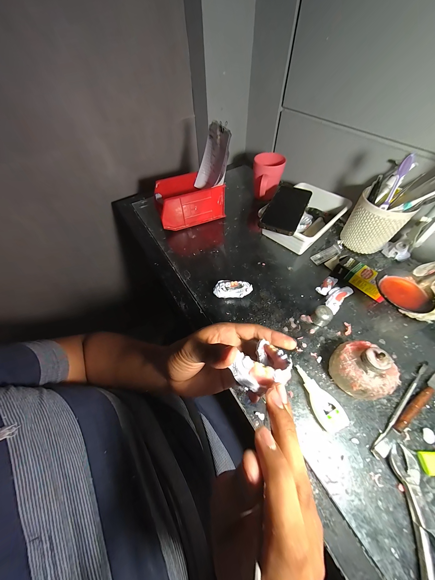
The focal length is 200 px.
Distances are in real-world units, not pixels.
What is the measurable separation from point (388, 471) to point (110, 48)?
0.780 metres

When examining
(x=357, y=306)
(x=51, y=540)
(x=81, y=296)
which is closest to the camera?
(x=51, y=540)

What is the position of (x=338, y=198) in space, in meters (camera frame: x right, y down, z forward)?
(0.292, -0.220, 0.471)

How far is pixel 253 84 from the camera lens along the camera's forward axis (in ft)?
1.879

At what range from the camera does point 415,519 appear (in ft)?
0.700

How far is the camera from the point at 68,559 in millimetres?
148

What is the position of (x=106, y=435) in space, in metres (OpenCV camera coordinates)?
(-0.127, 0.165, 0.222)

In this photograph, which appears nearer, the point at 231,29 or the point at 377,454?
the point at 377,454

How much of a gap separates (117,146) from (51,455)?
2.115 feet

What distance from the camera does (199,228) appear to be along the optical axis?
0.511 metres

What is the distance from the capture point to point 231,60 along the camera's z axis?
50.9cm

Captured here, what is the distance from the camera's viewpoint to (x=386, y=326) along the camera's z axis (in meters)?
0.346

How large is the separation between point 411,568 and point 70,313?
1.001 m

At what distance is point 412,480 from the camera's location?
23.0cm

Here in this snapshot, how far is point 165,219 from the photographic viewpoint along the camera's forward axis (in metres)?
0.470

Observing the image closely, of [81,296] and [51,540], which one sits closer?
[51,540]

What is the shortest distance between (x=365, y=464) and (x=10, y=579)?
0.341m

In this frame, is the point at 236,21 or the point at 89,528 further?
the point at 236,21

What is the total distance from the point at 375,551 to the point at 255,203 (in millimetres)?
634

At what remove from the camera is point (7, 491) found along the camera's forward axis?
0.152m

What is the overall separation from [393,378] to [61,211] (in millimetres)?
887

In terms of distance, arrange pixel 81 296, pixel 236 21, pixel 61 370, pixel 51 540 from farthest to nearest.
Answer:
1. pixel 81 296
2. pixel 236 21
3. pixel 61 370
4. pixel 51 540

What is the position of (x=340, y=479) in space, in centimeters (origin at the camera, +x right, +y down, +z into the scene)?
(15.1, 23.2, 24.0)
